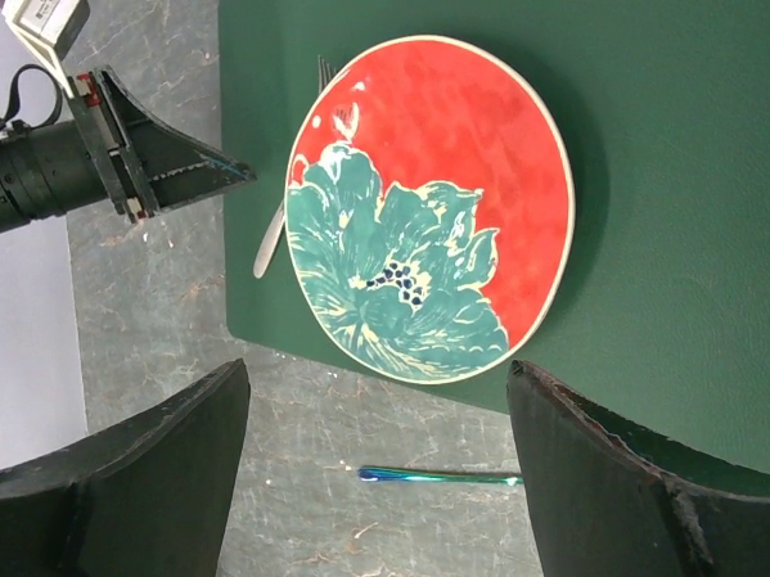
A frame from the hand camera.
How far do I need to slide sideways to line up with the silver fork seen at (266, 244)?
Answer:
Close to 0.098 m to the left.
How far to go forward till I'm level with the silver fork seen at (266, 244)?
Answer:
0.262 m.
